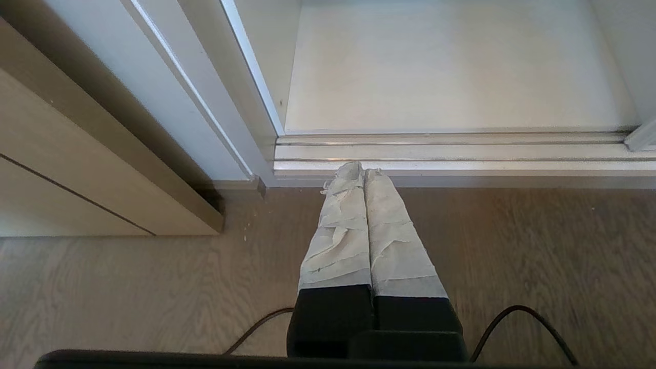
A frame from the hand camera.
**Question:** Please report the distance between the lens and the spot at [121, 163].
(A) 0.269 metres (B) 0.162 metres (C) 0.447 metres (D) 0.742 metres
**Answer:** C

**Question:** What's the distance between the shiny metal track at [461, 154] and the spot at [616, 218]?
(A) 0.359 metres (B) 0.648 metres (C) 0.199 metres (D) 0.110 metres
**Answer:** A

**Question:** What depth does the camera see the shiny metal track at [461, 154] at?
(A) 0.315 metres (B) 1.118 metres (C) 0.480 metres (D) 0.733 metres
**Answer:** D

